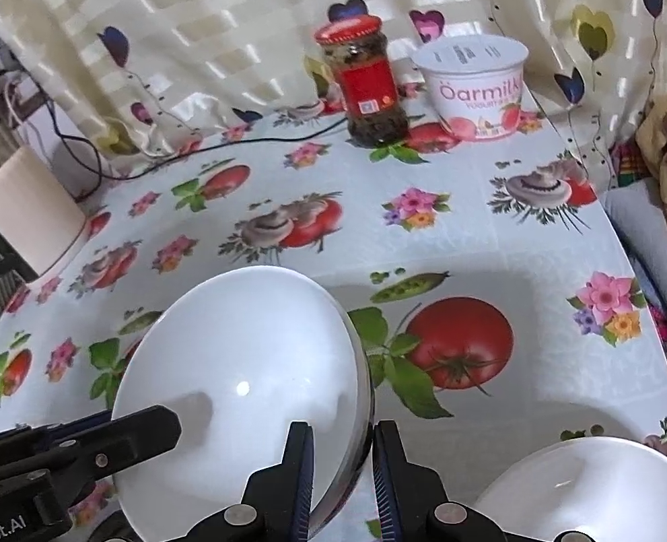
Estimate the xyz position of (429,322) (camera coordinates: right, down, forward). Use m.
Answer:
(0.061, 0.032, 0.259)

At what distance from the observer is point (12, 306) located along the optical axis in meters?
0.502

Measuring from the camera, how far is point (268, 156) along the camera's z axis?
492mm

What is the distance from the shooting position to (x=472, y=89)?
338 millimetres

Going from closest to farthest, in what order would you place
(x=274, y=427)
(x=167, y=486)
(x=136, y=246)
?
1. (x=167, y=486)
2. (x=274, y=427)
3. (x=136, y=246)

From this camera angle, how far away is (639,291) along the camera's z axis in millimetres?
212

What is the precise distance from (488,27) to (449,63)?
162 mm

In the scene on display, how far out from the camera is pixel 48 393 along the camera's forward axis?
33.7cm

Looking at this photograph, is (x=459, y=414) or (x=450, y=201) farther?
(x=450, y=201)

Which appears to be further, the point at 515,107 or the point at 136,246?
the point at 136,246

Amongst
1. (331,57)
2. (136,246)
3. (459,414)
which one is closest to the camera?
(459,414)

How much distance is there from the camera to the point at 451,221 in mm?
316

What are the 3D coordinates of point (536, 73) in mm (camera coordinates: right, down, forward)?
(236, -242, 410)

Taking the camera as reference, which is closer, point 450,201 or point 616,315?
point 616,315

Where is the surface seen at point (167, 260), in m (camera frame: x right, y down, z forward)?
(-0.173, -0.014, 0.408)

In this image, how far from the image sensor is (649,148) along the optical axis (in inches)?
16.34

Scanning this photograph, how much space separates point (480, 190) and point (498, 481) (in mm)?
258

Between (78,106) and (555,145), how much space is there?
1.999ft

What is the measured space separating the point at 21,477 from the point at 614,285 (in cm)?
31.5

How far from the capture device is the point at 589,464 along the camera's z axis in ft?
0.407

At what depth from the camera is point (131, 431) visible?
0.438ft

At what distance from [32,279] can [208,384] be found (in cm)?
49.8

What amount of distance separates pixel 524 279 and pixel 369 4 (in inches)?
14.13
